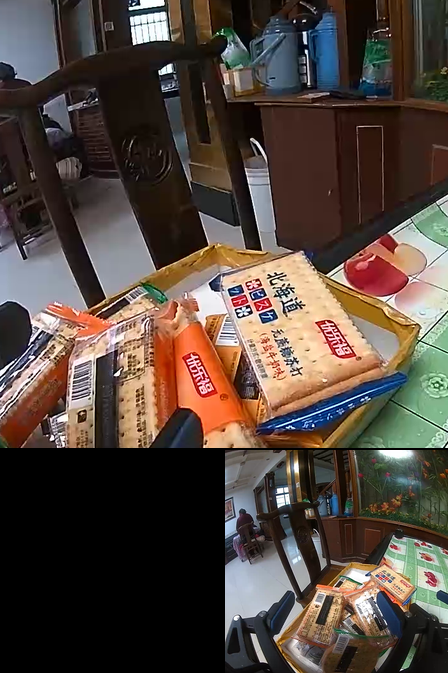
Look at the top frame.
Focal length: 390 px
Input: Would the dark wooden chair seen at (x=123, y=132) be more than 0.79 m from the camera in this shot? Reply YES or NO.
Output: NO
Input: Depth to the blue-edged packet seen at (x=302, y=333), please. (Unit: m) Leave out the unit.
Output: 0.177
Input: More than 0.1 m between the camera and the gold tray seen at (x=406, y=333)? Reply YES or NO.
Output: YES
Input: Tell me the distance from the camera to point (x=216, y=343). (Unit: m) Leave out the unit.
Output: 0.212
